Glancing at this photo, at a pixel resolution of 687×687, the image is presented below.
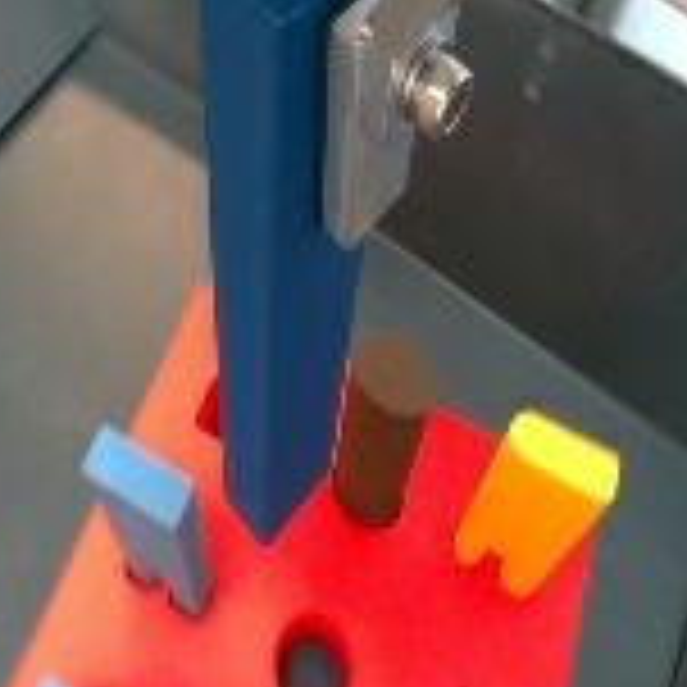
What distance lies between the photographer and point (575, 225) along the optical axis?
413 millimetres

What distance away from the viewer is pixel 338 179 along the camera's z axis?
13.2cm

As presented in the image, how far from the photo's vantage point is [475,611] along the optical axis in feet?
1.15

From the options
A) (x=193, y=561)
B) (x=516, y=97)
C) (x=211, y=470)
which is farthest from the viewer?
(x=516, y=97)

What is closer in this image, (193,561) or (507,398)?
(193,561)

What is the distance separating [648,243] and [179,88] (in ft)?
1.07

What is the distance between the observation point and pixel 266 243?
0.467 ft

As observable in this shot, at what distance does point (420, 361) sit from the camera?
281mm

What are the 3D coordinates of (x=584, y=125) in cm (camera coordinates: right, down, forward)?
(12.7, -8.7, 38.4)

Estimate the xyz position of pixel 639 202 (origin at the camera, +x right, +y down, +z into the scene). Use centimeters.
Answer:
(15.6, -5.7, 38.8)

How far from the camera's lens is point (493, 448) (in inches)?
15.05

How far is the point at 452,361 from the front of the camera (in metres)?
0.45

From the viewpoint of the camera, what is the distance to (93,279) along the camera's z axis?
1.487 ft

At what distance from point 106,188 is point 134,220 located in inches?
1.18

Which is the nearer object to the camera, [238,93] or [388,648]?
[238,93]

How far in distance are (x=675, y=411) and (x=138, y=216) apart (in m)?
0.35

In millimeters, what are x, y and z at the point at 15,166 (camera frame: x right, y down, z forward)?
(-233, -95, 481)

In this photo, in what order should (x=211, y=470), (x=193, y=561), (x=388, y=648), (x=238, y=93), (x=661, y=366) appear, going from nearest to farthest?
(x=238, y=93)
(x=193, y=561)
(x=388, y=648)
(x=211, y=470)
(x=661, y=366)

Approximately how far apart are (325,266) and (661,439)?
0.35m

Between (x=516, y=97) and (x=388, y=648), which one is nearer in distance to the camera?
(x=388, y=648)

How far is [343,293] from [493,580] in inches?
8.58

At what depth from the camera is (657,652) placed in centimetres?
40.2

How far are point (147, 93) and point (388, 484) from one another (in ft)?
1.04
